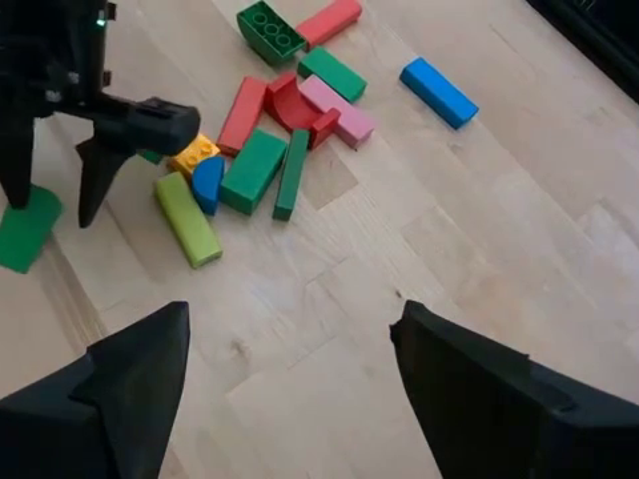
<question>If the arm must stay on the far side of the green block at (27, 225) from the yellow block at (201, 151), which side of the green block at (27, 225) should it be on, left or right? Return JSON.</question>
<answer>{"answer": "left"}</answer>
<question>Counting the yellow block at (201, 151) and the blue block at (422, 79), how many lie further left in the image than the blue block at (422, 79): one or none? Return JSON.</question>
<answer>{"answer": "one"}</answer>
<question>If y grows downward from the top of the photo, does the yellow block at (201, 151) have a bigger y than the blue block at (422, 79)? Return JSON.</question>
<answer>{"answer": "yes"}</answer>
<question>Discarding the one that sits higher in the picture, which of the blue block at (422, 79) or the green block at (27, 225) is kept? Return JSON.</question>
<answer>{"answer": "the green block"}</answer>
